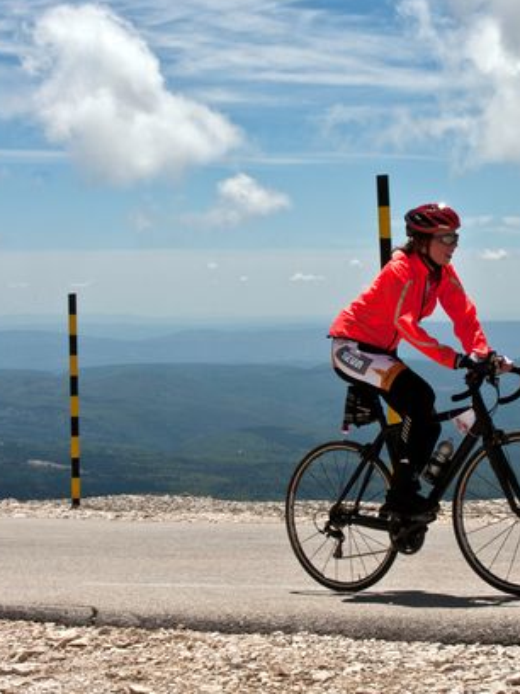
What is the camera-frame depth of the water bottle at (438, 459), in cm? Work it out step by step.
Edges: (451, 440), (429, 483)
Real size across the line of sight ≈ 28.3 cm
Size in the image = sqrt((451 - 429)^2 + (483 - 440)^2) = 48 px
Focal length ≈ 1150 px
Distance = focal length * real size / size in the image = 1150 * 28.3 / 48 = 678.0 cm
